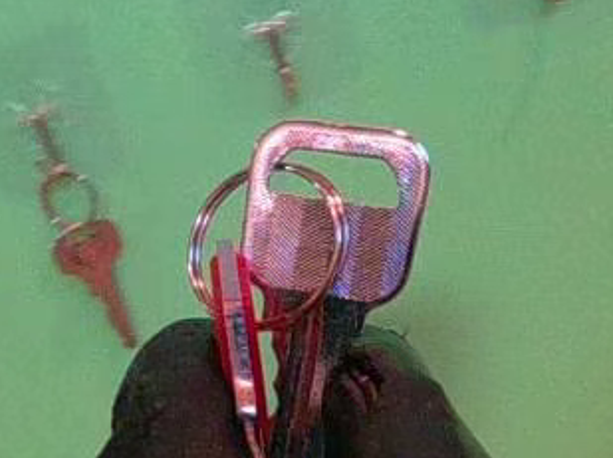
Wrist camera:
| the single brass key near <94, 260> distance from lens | 29.3 centimeters |
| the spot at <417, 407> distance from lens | 7.6 centimeters |
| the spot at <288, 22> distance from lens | 27.4 centimeters |
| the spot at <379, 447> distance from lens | 7.1 centimeters |
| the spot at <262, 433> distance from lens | 8.0 centimeters |
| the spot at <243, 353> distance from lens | 8.0 centimeters |
